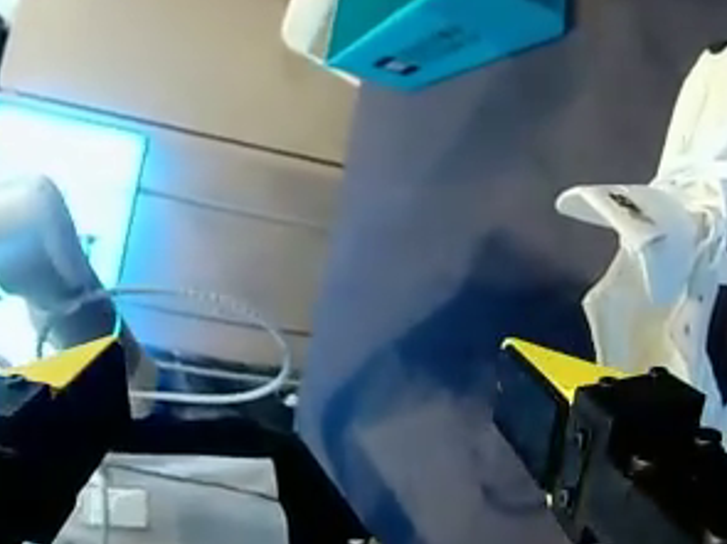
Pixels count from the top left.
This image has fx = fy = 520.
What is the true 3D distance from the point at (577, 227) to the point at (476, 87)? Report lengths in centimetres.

25.9 centimetres

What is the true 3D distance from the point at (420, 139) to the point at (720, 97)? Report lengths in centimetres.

51.2 centimetres

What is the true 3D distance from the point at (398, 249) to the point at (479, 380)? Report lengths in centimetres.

27.2 centimetres

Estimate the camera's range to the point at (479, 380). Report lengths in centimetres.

53.2 centimetres

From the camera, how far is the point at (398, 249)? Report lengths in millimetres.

749 millimetres

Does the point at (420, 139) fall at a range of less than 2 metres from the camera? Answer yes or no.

yes

